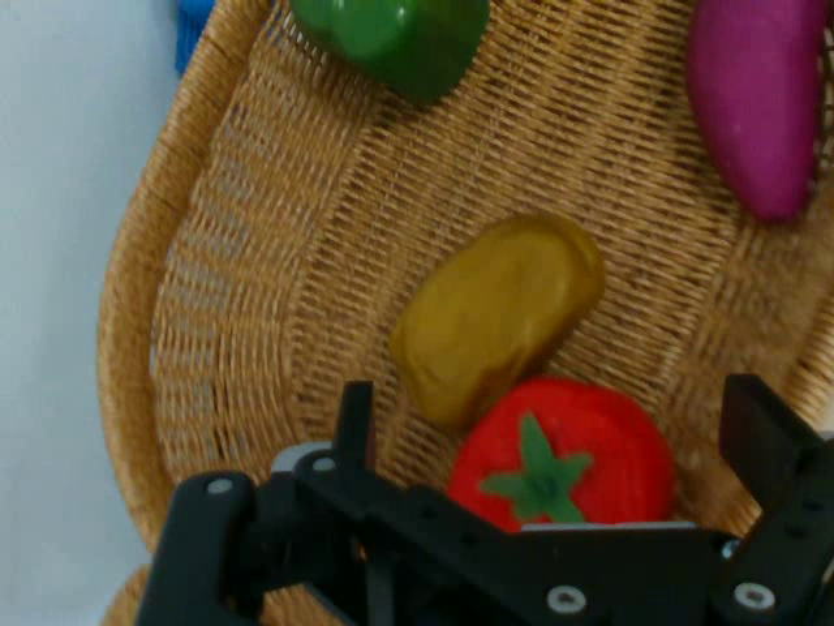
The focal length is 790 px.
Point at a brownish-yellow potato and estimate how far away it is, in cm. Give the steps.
Pixel: (497, 314)
Opposite edges: (450, 258), (539, 365)
Apparent size = sqrt((539 - 450)^2 + (365 - 258)^2) = 139 px
True size ≈ 5.1 cm
Depth = focal length * true size / apparent size = 790 * 5.1 / 139 = 29.0 cm
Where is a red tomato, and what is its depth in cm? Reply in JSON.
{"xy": [567, 450], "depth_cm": 24.7}
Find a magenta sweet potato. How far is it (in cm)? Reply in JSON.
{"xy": [760, 99], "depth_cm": 28.0}
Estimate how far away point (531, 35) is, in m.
0.332
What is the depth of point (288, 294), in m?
0.351
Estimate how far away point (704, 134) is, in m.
0.296
